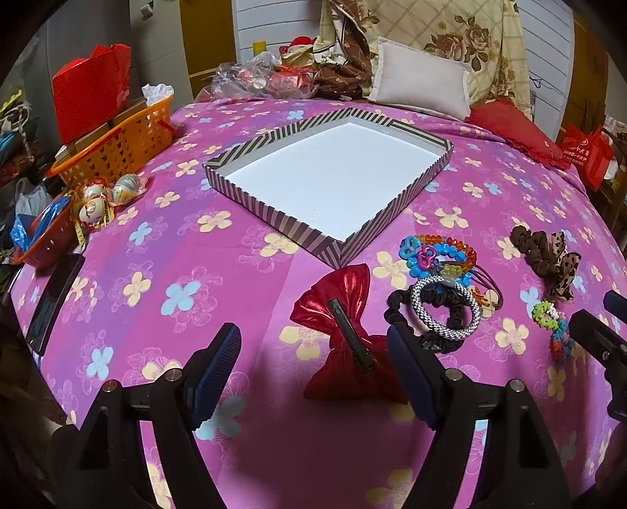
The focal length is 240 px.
please estimate depth for point (327,77)
In inches, please. Digits only. -> 27.7
Out of point (341,362) and point (151,323), which is closer in? -> point (341,362)
Give the depth of point (430,103) relative to the camera. In inches, please. Digits only. -> 26.2
20 in — is point (308,194) closer than that to the camera? (yes/no) -> yes
What distance separates point (424,326) from the camera (inches)? Digits only. -> 6.7
depth of point (374,358)
In inches, please. Digits only. -> 5.7
